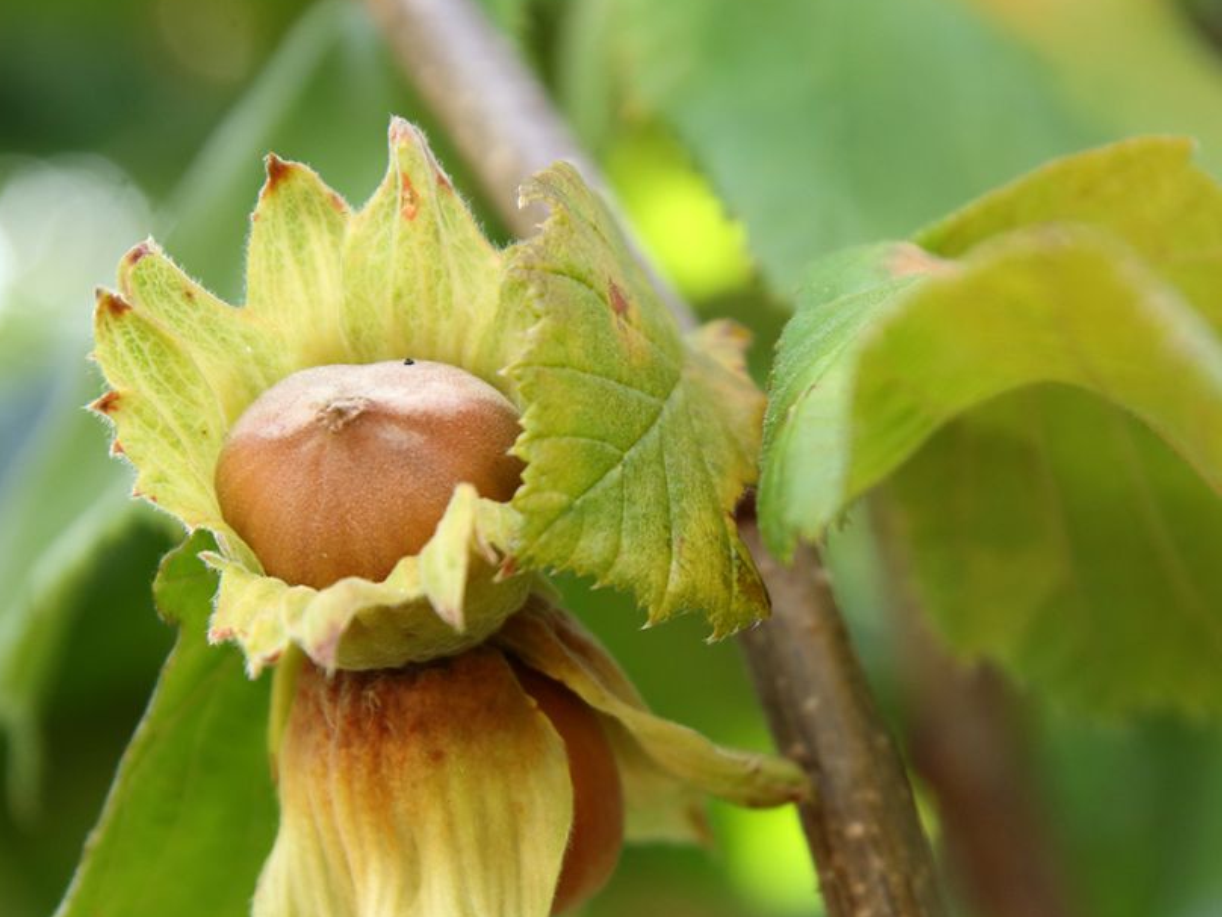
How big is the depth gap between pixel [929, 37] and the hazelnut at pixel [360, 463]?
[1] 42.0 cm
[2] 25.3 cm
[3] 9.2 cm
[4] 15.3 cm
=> 3
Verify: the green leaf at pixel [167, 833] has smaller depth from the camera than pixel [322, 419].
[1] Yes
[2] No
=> 2
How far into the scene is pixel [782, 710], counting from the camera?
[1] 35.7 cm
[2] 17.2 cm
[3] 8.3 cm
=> 2
